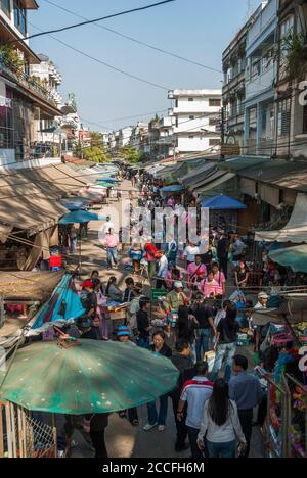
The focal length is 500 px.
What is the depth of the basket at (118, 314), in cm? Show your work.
Opposite edges: (109, 315), (126, 313)
True size ~ 34.7 cm
Size in pixels = sqrt((126 - 109)**2 + (315 - 313)**2) = 17 px
Depth = focal length * true size / size in pixels = 500 * 34.7 / 17 = 1020.6 cm
